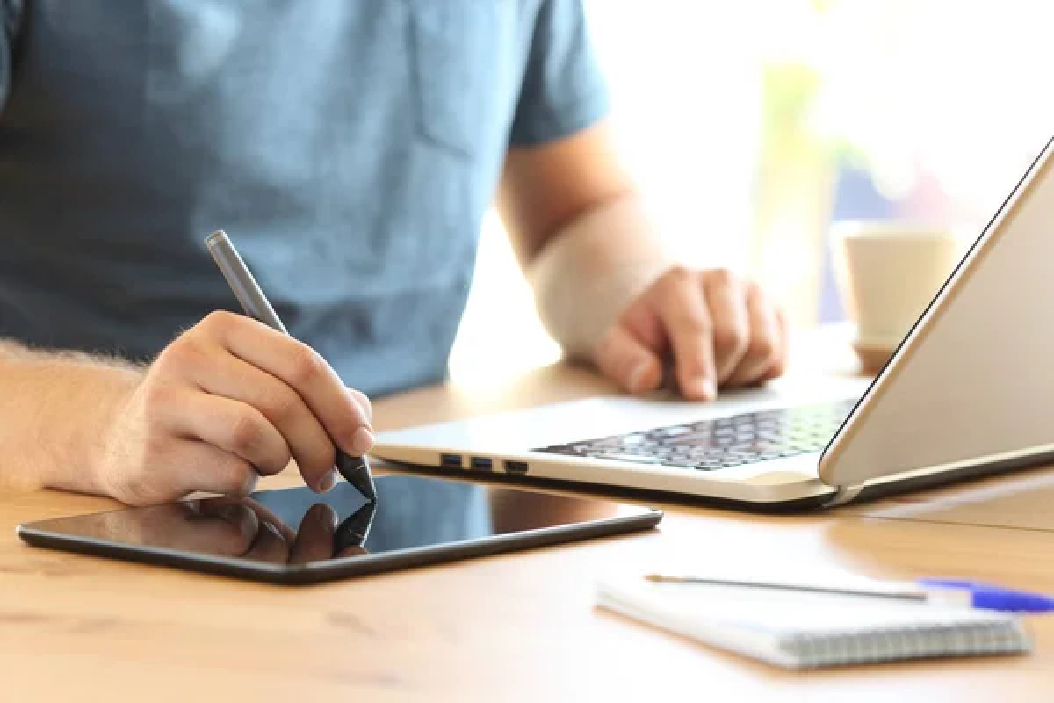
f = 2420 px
For a two-finger grasp, how wide is the white coffee cup at 889,276 (cm)? Leave out the unit.
7.1
Measure the spiral notebook at 812,623 for me, longest side. Give it in cm. Leave out the unit.
14.7
Kindly provide the distance between the white coffee cup at 889,276 and the spiral notebook at 812,623. Give it in cm. Leave out the unit.
79.0
